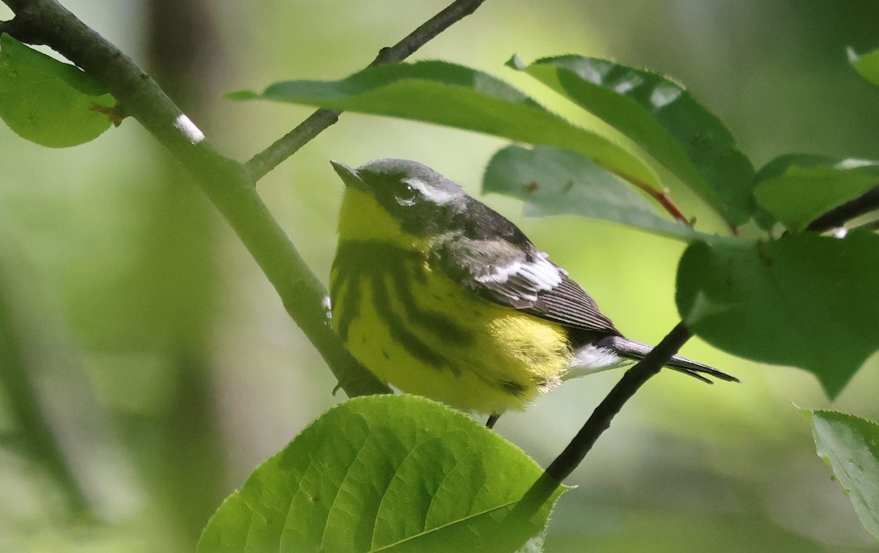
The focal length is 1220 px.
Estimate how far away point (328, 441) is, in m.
0.344
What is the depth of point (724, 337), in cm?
27.7
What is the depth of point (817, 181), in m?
0.280
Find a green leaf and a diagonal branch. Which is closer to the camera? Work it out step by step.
Green leaf: at (457, 106), depth ~ 27.6 cm
Diagonal branch: at (598, 422), depth ~ 33.9 cm
Depths: 27.6 < 33.9
Closer: green leaf
